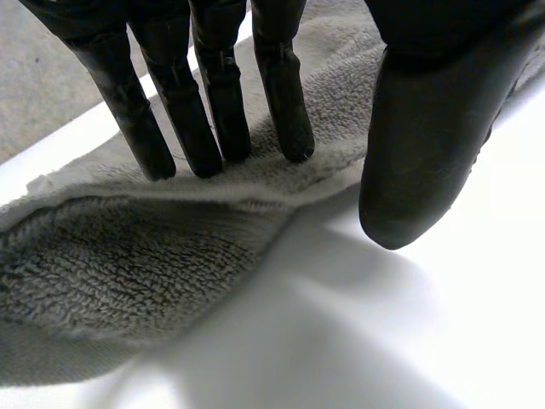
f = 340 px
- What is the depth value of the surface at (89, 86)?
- About 587 millimeters
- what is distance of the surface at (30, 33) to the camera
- About 518 millimeters
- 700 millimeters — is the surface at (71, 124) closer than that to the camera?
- Yes
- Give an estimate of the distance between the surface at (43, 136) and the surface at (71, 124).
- About 53 millimeters
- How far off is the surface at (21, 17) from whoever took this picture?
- About 507 millimeters
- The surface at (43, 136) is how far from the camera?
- About 566 millimeters
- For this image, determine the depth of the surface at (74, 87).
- About 574 millimeters
